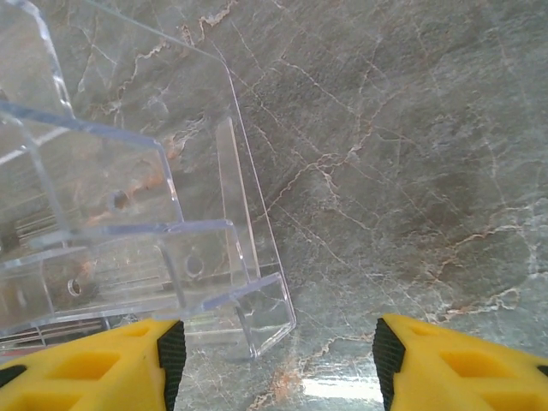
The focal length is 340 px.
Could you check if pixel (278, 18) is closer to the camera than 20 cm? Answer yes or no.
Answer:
yes
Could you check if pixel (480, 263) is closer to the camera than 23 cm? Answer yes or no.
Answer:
yes
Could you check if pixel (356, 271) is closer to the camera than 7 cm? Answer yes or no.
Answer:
no
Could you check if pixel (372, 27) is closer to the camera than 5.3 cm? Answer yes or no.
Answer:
no
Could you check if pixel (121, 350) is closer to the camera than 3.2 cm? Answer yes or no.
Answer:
no
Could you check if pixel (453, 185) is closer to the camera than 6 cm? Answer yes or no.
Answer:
no
